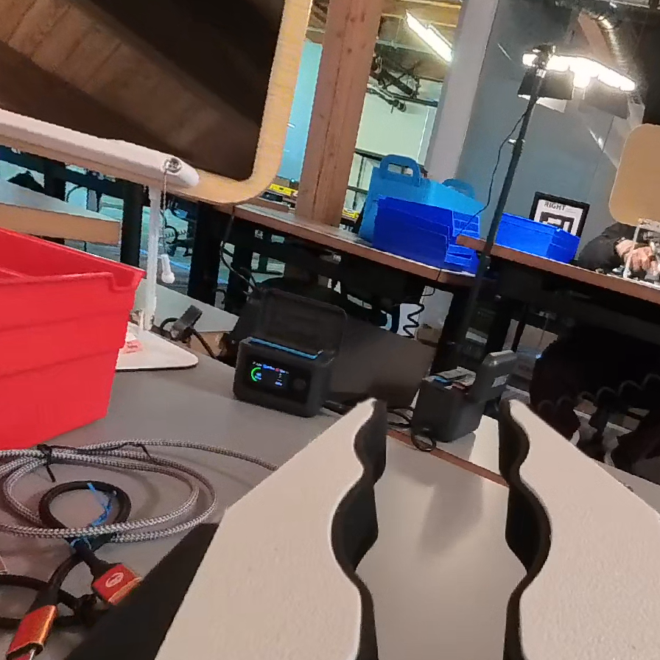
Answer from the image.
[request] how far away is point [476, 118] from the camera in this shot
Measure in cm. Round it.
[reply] 411 centimeters
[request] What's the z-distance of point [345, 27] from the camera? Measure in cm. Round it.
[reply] 305 centimeters
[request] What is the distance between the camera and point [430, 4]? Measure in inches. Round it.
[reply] 173 inches
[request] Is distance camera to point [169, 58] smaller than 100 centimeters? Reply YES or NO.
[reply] YES
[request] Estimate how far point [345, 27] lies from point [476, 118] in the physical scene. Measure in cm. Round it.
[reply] 138 centimeters
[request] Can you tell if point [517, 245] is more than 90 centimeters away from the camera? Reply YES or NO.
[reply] YES
